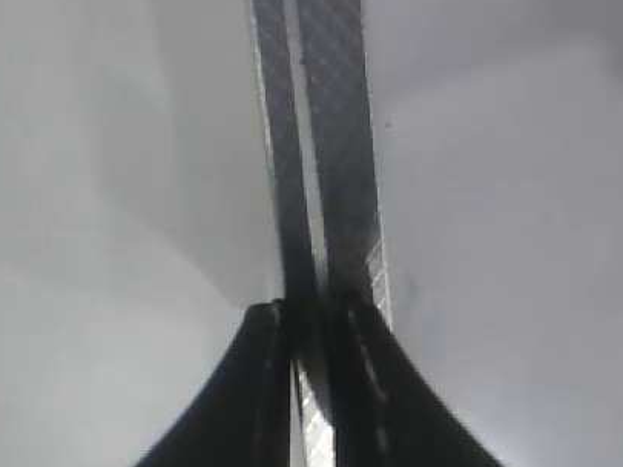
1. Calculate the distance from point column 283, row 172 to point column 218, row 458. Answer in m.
0.06 m.
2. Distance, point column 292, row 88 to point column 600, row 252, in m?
0.07 m.
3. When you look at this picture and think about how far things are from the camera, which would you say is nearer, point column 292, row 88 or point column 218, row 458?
Point column 218, row 458.
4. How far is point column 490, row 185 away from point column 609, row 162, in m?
0.02 m.
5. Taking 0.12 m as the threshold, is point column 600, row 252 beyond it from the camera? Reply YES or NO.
YES.
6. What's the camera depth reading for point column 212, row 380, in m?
0.09 m.
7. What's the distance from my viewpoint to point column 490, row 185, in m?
0.14 m.
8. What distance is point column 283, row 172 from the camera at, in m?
0.13 m.
